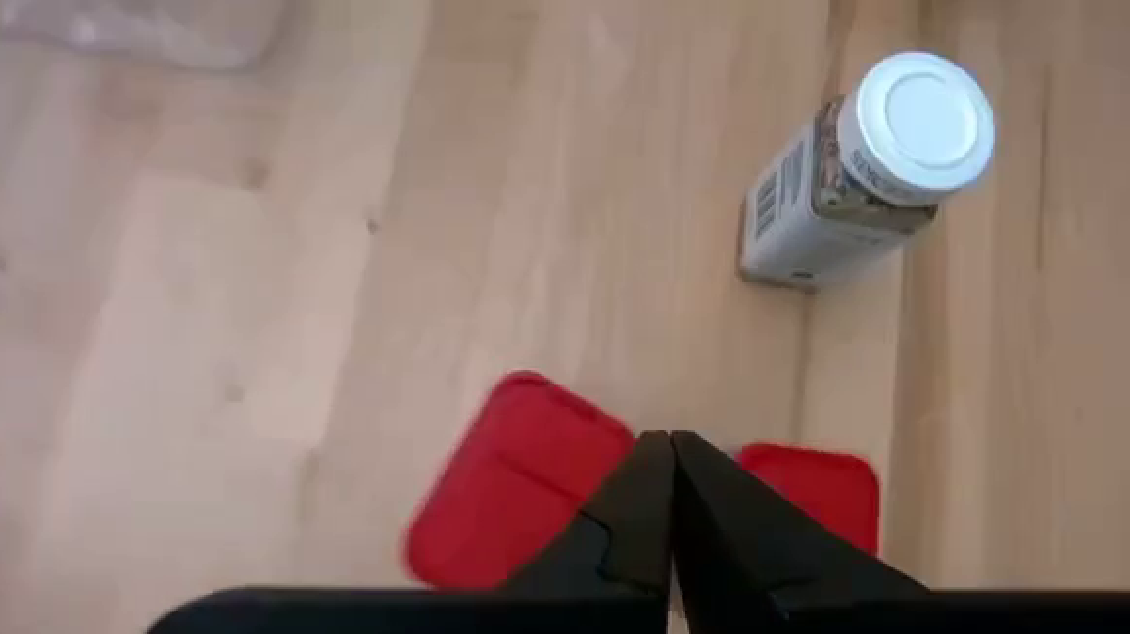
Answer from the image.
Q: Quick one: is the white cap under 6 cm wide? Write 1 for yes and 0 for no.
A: 1
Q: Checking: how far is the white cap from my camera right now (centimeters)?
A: Approximately 18.5 cm
